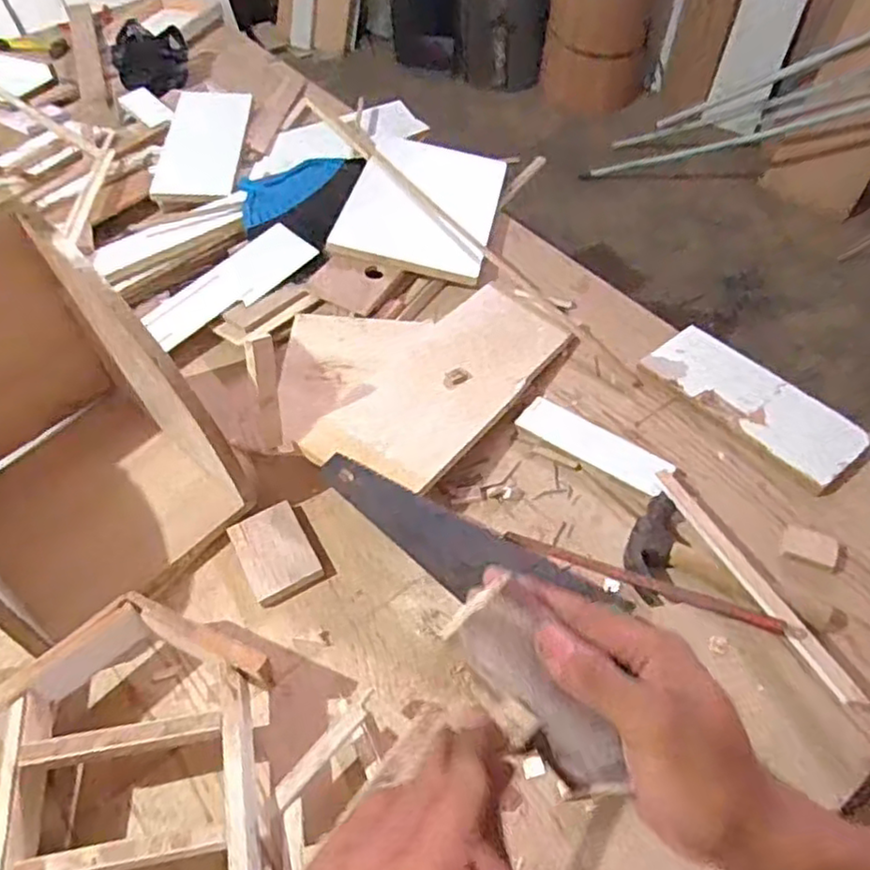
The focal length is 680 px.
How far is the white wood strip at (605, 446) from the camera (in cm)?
88.5
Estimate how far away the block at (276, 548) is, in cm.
82.3
